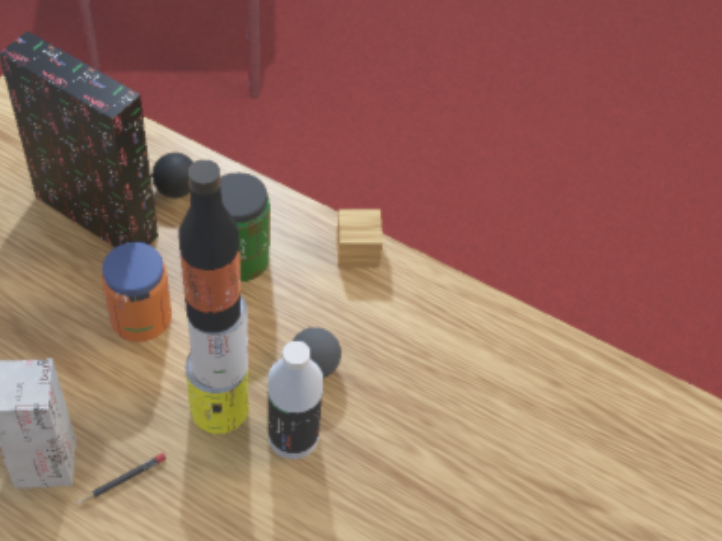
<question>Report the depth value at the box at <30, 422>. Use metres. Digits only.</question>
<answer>1.20</answer>
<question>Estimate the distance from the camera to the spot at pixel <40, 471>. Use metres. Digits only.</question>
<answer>1.29</answer>
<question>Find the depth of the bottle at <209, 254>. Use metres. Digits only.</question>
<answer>1.08</answer>
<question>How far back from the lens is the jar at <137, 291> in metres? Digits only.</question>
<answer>1.36</answer>
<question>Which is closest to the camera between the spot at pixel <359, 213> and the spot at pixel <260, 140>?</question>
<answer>spot at pixel <359, 213></answer>
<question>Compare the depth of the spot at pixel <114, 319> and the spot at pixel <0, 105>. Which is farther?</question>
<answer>spot at pixel <0, 105></answer>
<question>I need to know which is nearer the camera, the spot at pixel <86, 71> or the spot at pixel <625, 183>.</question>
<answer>spot at pixel <86, 71></answer>
